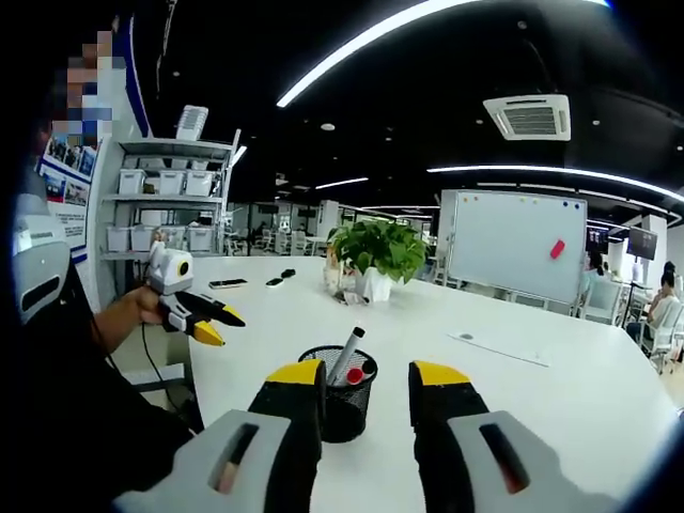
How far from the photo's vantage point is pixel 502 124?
1820mm

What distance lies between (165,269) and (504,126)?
298.6cm

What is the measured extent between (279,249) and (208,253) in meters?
4.162

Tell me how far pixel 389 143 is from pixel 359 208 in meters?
2.322

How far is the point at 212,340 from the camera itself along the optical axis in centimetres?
24.4

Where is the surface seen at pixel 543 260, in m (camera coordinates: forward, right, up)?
(0.957, 1.042, 0.002)

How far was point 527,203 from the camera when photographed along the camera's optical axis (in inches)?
39.98

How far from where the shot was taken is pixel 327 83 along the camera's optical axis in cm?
206.2

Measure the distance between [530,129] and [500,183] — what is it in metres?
2.546

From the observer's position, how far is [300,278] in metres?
1.103

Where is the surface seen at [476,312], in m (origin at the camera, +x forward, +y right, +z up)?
(0.750, 0.440, -0.195)

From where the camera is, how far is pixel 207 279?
0.828 meters

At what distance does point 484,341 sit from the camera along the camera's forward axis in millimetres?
501

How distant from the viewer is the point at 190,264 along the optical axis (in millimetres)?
304

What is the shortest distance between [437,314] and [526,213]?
902 mm

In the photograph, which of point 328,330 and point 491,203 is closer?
point 328,330

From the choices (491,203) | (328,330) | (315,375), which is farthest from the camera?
(491,203)

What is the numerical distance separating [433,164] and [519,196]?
338.6 centimetres

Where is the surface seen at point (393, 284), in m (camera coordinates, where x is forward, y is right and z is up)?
(1.153, 0.181, -0.125)

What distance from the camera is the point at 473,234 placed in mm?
1298

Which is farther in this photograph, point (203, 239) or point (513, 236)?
point (203, 239)

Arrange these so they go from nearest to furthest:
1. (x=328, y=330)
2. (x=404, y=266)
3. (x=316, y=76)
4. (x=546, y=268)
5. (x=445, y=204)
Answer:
(x=328, y=330), (x=404, y=266), (x=546, y=268), (x=316, y=76), (x=445, y=204)
